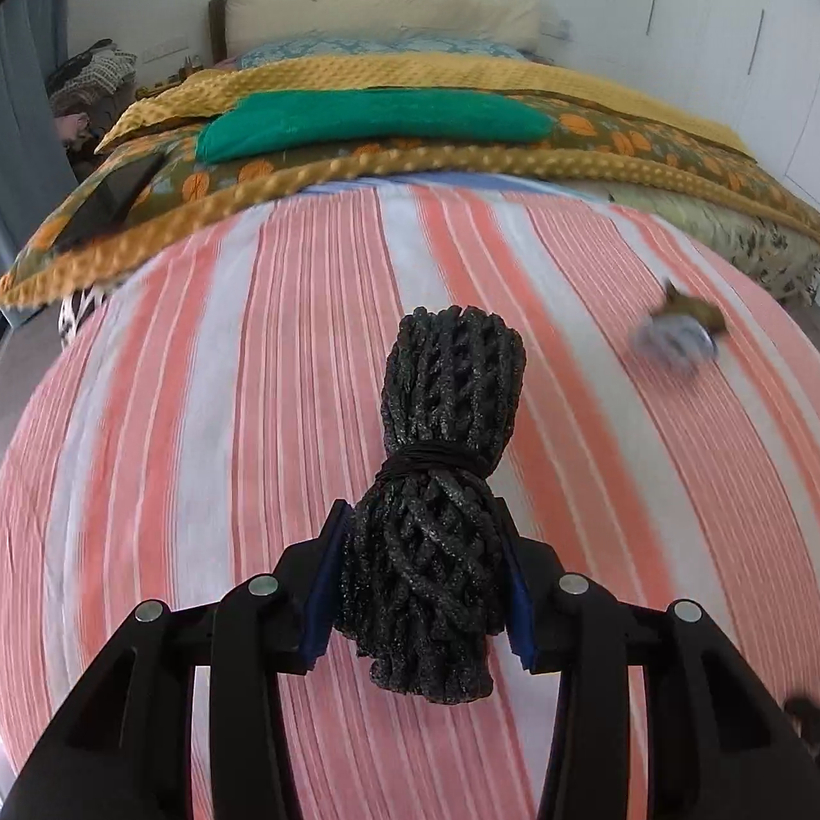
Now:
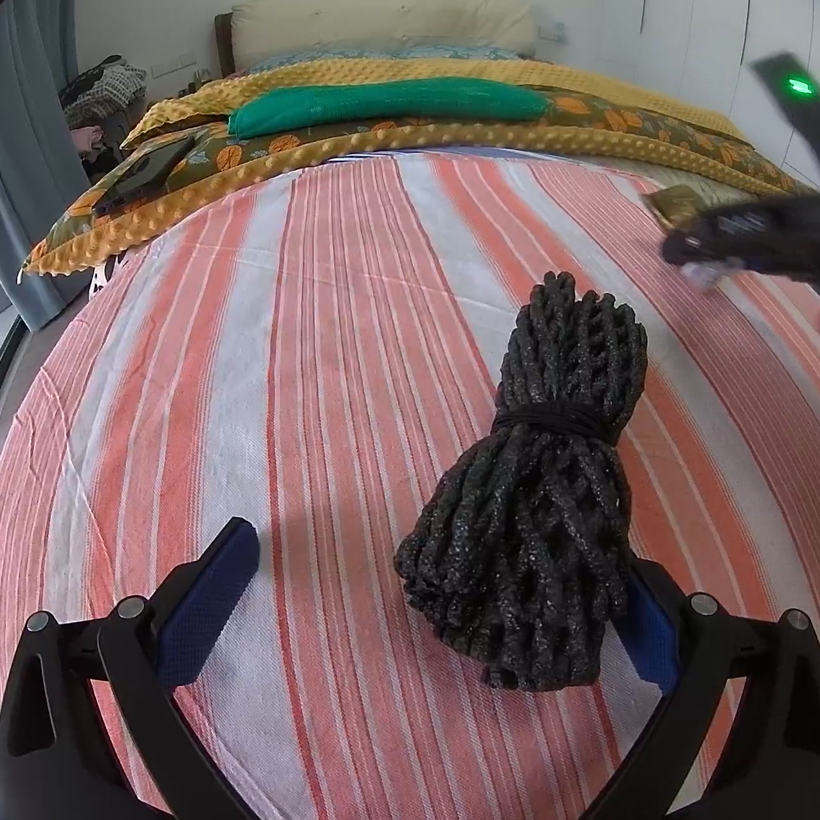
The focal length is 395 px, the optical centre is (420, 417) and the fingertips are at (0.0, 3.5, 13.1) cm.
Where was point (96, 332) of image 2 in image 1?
[57, 419]
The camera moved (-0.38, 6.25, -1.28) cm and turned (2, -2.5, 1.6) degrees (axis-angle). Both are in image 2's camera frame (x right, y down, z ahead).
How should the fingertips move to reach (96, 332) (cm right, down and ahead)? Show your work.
Same point in image 1: (57, 419)
Lens distortion: too large to triangulate
Depth by eye ≈ 17.0 cm
Right of the camera ≈ -19.0 cm
Down from the camera ≈ -5.0 cm
From the fingertips = (right, down, depth) - fingertips = (-19.0, -5.0, 17.0) - (0.0, 3.5, 13.1) = (-19.0, -8.5, 3.9) cm
Would the fingertips close on that exact spot? no
